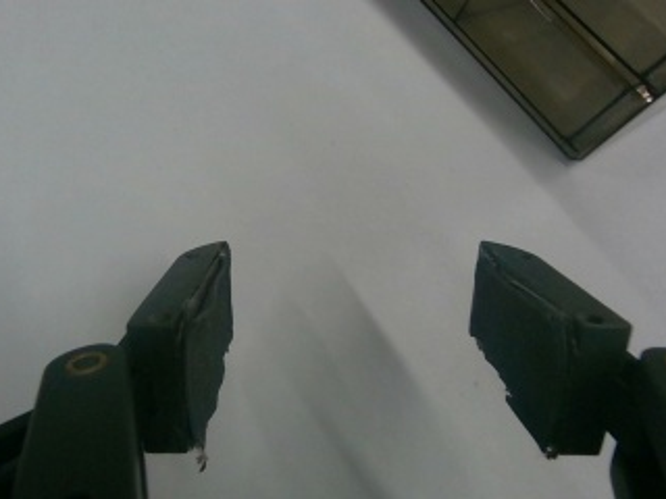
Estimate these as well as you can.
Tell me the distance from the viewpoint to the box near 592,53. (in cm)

Roughly 16.5 cm

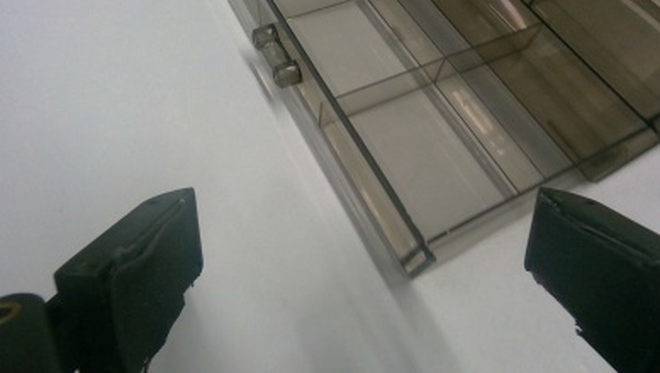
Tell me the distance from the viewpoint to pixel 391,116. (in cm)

Roughly 18.3 cm

